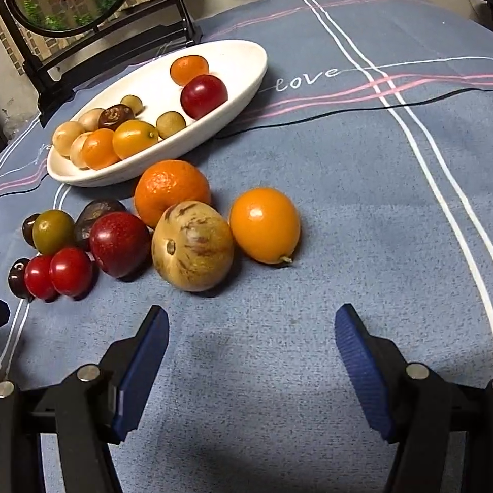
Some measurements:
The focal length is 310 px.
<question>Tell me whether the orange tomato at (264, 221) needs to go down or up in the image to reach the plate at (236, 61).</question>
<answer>up</answer>
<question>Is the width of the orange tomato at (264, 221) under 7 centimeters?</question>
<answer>yes</answer>
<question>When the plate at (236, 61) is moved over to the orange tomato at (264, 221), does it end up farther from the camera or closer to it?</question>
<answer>closer</answer>
